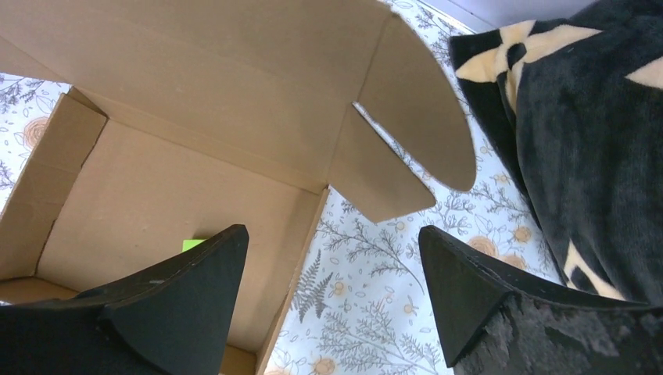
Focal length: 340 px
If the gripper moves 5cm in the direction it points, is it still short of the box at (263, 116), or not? yes
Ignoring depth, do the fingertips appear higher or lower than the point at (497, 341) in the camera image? In the camera image, the fingertips appear higher than the point at (497, 341).
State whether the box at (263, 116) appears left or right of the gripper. Confirmed: left.
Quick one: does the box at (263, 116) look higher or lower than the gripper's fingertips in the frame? In the frame, the box at (263, 116) appears higher than the gripper's fingertips.
